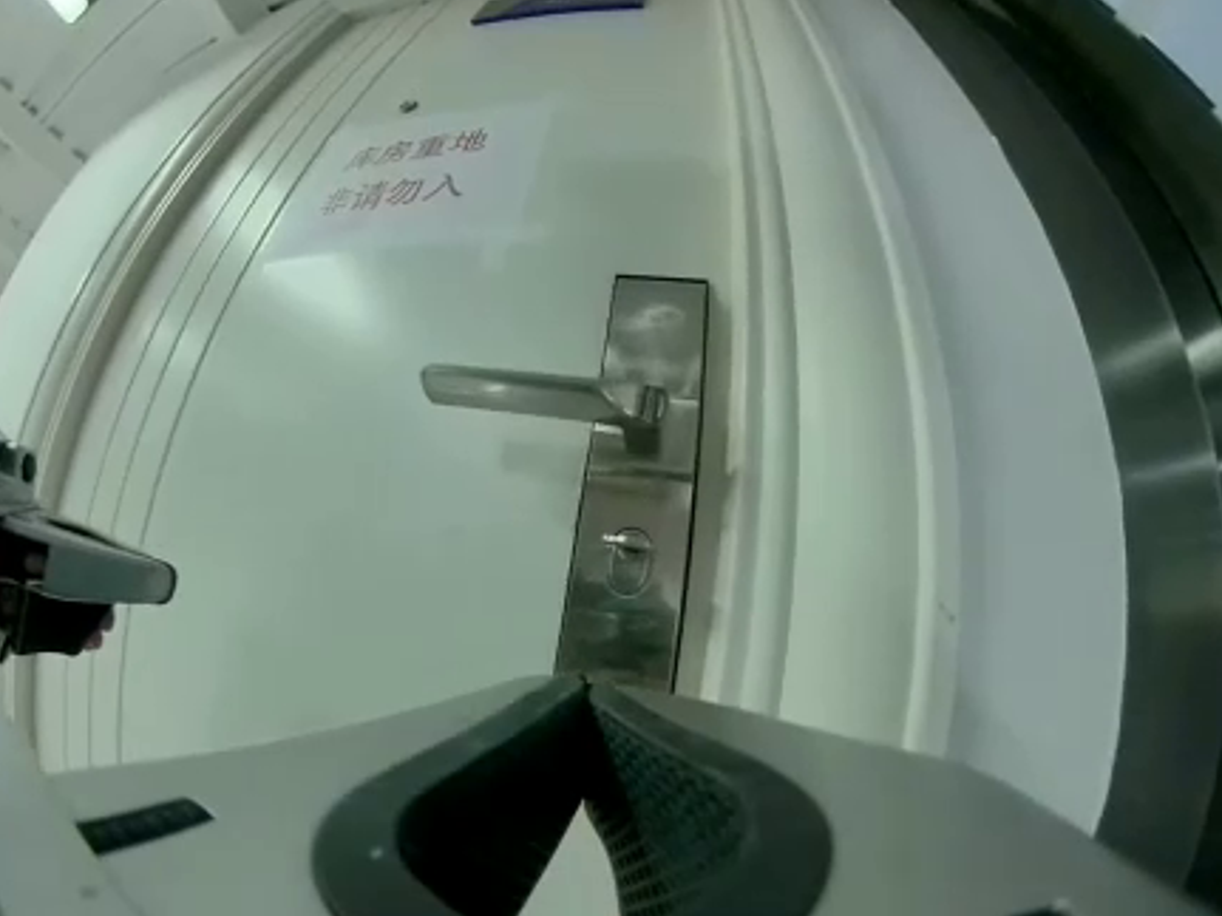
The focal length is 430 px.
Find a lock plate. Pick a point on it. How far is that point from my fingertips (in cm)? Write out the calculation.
Where the fingertips would meet: at (576, 670), depth ~ 10.7 cm
Lock plate: at (633, 545), depth ~ 24.3 cm
Forward = object depth - fingertip depth = 24.3 - 10.7 = 13.6 cm
Right of the fingertips ~ 2.5 cm
Down from the fingertips ~ -0.9 cm
Distance = sqrt(forward**2 + right**2 + down**2) = sqrt(13.6**2 + 2.5**2 + (-0.9)**2) = 13.9 cm
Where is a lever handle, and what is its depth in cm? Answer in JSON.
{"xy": [633, 409], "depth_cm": 20.7}
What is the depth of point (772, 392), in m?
0.23
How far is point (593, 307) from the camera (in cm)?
30.4
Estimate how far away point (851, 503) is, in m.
0.20
